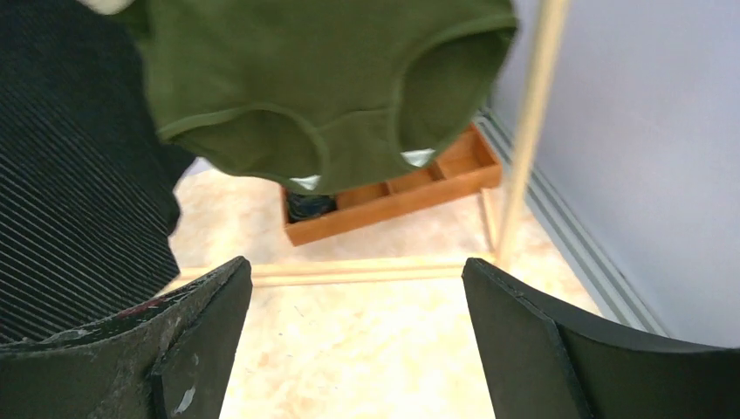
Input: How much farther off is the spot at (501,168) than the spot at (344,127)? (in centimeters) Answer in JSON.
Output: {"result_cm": 27}
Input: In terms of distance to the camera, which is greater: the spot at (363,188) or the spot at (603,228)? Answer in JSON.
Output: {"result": "spot at (363,188)"}
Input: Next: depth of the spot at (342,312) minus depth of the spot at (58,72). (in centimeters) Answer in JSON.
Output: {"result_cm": 25}
